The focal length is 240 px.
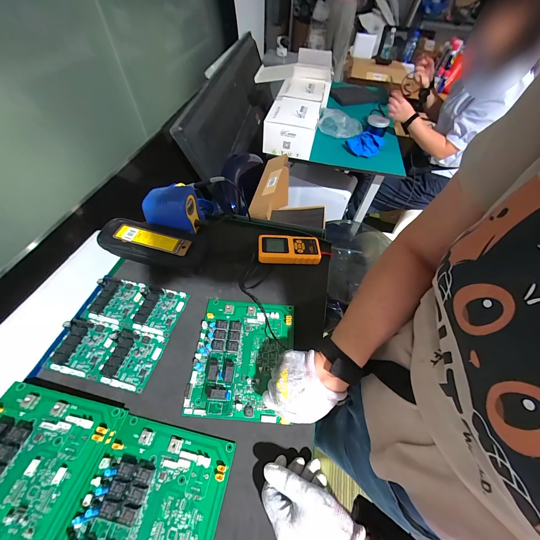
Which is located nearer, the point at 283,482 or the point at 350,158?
the point at 283,482

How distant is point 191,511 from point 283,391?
19.1 cm

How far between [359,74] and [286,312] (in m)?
1.694

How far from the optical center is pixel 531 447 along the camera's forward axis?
13.8 centimetres

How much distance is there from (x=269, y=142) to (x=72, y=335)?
885mm

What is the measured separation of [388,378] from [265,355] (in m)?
0.203

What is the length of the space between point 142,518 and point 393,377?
35.9 centimetres

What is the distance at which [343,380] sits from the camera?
12.05 inches

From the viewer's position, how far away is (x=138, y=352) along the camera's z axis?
0.417 m

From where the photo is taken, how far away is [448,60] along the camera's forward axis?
1406 millimetres

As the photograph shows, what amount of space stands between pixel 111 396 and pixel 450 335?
1.532 feet

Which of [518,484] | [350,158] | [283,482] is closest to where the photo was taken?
[518,484]

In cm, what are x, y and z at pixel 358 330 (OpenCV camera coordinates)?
(11.7, 8.1, 31.3)

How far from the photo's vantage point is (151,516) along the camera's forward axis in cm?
29.8

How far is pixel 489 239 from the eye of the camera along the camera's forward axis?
18.1 cm

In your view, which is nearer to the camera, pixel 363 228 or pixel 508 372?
pixel 508 372

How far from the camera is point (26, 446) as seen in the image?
12.42 inches

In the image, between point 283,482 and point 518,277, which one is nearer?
point 518,277

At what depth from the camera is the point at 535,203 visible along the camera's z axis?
0.158 metres

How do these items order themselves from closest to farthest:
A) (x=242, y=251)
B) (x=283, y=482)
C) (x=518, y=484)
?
(x=518, y=484), (x=283, y=482), (x=242, y=251)

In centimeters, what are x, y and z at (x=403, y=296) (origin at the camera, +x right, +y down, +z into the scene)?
(17.9, 3.5, 31.6)

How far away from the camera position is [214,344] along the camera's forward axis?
0.422 meters

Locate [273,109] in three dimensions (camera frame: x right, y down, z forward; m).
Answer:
(0.012, -0.632, 0.933)
